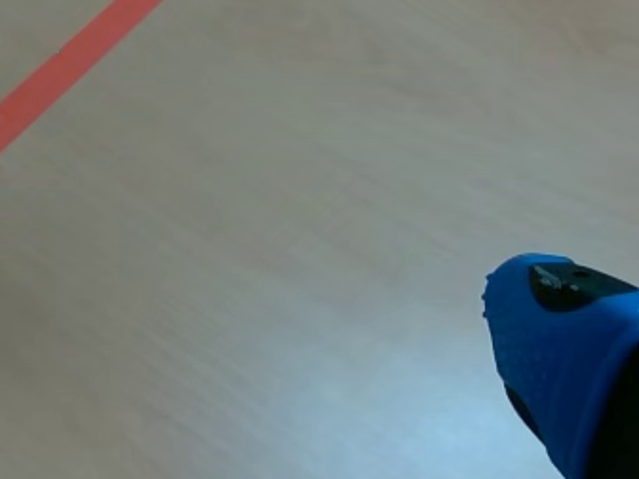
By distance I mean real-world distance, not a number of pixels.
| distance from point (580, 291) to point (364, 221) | 0.268 m |
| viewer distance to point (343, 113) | 0.390 m |
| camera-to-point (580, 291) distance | 0.091 m |
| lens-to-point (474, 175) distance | 0.386 m |
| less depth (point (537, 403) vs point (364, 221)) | point (537, 403) |
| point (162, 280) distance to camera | 0.321 m |
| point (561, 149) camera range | 0.406 m |
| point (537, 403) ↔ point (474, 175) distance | 0.294 m |
